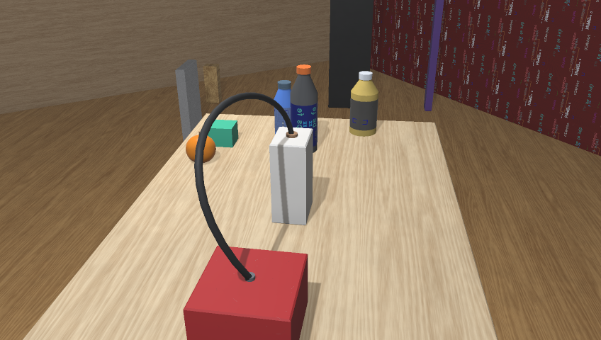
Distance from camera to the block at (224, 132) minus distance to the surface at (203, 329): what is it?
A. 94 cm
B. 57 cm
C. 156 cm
B
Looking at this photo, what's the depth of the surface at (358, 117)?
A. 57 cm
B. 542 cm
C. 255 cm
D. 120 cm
D
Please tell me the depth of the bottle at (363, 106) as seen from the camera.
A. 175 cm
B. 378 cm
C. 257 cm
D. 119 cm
D
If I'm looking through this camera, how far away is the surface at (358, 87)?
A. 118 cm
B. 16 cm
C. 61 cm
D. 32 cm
A
